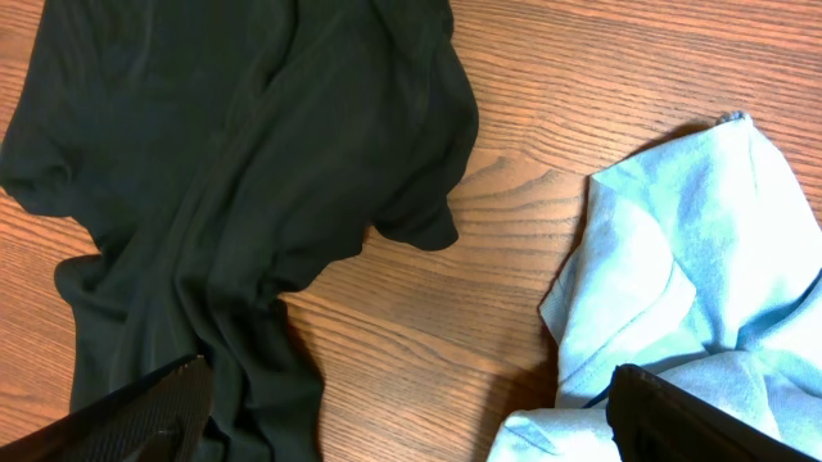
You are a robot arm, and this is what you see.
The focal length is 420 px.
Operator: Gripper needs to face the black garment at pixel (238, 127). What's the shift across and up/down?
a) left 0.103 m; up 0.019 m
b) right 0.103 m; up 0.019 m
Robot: a) left 0.103 m; up 0.019 m
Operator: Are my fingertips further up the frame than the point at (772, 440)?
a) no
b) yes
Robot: b) yes
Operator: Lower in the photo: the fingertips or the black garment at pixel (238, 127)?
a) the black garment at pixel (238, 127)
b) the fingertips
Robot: b) the fingertips
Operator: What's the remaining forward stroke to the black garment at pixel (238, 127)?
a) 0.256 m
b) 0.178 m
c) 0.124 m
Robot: b) 0.178 m
